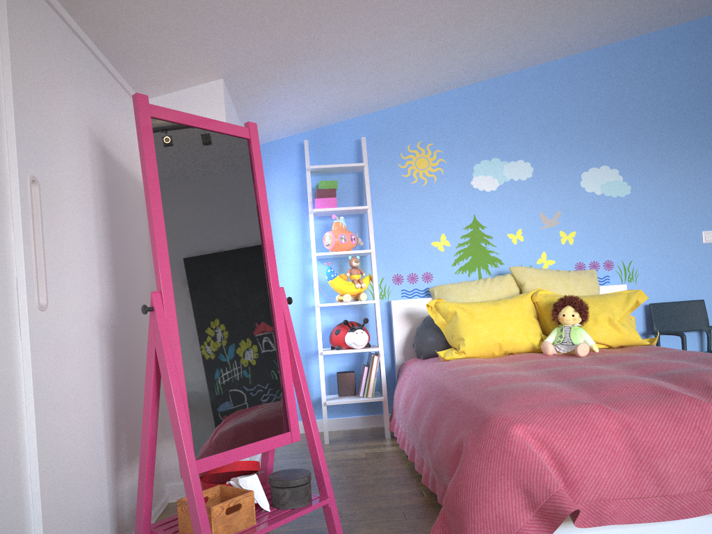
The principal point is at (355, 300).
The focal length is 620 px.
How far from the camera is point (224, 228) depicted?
2033mm

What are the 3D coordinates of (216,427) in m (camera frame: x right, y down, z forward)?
(-0.43, 0.39, 1.88)

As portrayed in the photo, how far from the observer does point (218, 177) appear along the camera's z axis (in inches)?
80.5

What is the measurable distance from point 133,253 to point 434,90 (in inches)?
91.4

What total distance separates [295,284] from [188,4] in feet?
6.90

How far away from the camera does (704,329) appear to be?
4.04 metres

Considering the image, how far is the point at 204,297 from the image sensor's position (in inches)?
75.7

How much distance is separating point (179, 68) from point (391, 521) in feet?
6.44

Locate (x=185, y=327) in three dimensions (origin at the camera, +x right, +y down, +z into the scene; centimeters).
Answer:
(-51, 8, 185)

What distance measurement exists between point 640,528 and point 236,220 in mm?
1610

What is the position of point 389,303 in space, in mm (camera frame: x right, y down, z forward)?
(218, 17, 3984)

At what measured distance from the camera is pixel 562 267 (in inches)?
160

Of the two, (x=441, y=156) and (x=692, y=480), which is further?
(x=441, y=156)

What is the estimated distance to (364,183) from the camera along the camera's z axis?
3885mm

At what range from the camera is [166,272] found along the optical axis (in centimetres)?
181

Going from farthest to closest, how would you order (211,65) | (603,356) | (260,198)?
(603,356), (211,65), (260,198)

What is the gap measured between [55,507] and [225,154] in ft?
3.91

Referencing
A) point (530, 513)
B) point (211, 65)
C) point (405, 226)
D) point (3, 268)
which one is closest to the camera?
point (3, 268)

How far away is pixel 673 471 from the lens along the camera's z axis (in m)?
1.84

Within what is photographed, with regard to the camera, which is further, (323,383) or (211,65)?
(323,383)

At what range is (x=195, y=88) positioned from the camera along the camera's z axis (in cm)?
271

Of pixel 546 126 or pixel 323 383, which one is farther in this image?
pixel 546 126

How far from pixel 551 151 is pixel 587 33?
723mm
